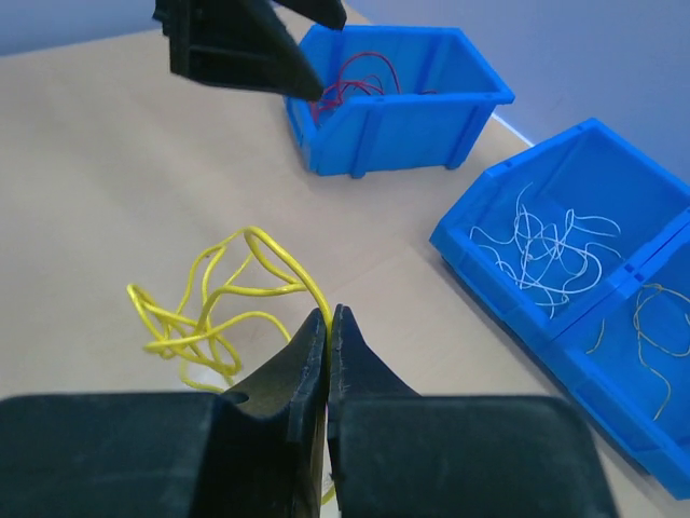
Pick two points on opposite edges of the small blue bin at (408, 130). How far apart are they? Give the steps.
Actual span ≈ 26.5 cm
Edges: (286, 101), (511, 101)
Apparent span = 511 - 286 = 225 px
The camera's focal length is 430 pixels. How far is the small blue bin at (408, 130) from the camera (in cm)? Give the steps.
Depth = focal length × actual span / apparent span = 430 × 26.5 / 225 = 50.6 cm
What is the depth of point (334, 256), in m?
0.447
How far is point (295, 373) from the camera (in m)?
0.087
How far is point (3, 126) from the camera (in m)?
0.470
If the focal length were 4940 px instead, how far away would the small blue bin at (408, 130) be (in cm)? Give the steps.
Depth = focal length × actual span / apparent span = 4940 × 26.5 / 225 = 581.8 cm
